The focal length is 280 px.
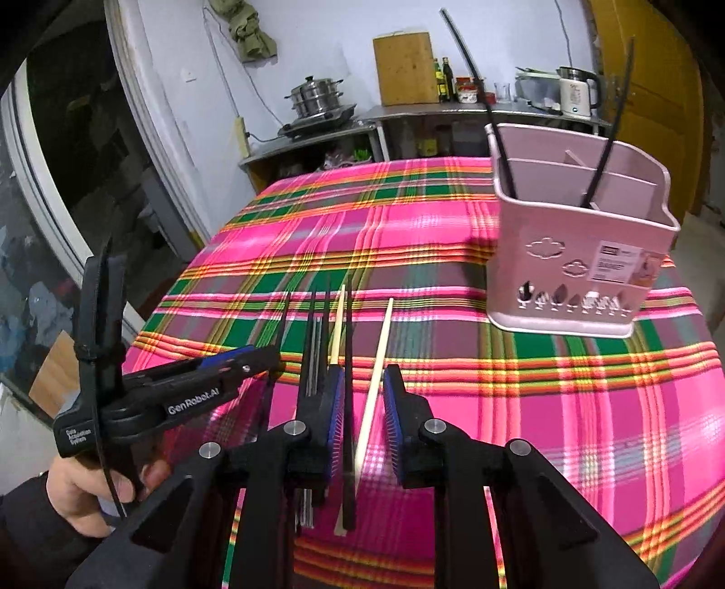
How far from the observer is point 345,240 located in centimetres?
34.2

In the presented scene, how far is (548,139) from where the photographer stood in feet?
0.531

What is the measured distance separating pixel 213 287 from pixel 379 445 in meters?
0.314

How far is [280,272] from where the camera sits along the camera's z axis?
0.340m

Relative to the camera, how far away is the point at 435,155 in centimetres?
134.0

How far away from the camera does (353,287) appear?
28.4 centimetres

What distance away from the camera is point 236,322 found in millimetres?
293

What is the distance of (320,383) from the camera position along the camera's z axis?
0.211 meters

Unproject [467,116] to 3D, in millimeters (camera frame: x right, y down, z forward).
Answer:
(557, -986, 1141)

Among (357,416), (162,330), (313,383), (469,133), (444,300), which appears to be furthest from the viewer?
(469,133)

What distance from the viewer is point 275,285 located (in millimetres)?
320

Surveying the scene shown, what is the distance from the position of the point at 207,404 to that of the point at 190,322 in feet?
0.781

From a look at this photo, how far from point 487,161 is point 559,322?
1.410 feet

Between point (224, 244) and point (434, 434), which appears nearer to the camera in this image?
point (434, 434)

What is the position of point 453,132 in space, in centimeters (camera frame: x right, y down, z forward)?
(48.9, -91.3, 121.7)

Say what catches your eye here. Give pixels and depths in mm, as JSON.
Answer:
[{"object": "pale chopstick", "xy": [374, 385], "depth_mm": 200}]

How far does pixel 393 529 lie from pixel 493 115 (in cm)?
26.4

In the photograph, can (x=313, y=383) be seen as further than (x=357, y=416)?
Yes
